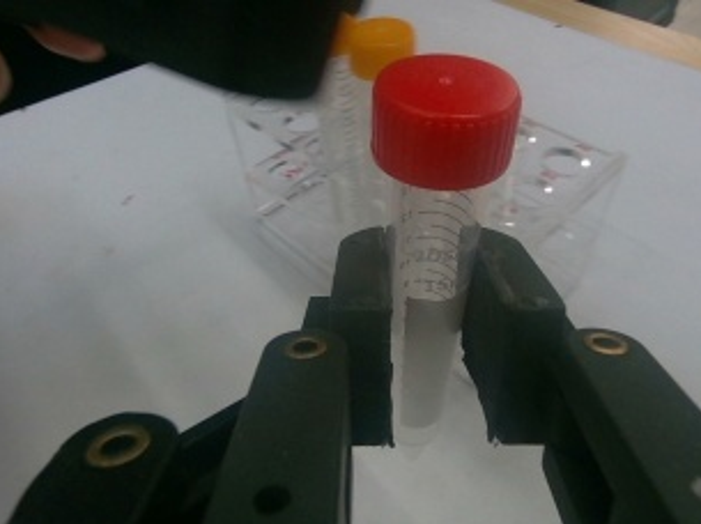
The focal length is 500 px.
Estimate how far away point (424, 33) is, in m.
0.42
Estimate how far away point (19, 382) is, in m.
0.21
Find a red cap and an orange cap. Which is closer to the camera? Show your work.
Red cap: at (447, 97), depth ≈ 5.6 cm
Orange cap: at (382, 35), depth ≈ 14.5 cm
Comparison: 5.6 < 14.5
Closer to the camera: red cap
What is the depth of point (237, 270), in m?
0.25
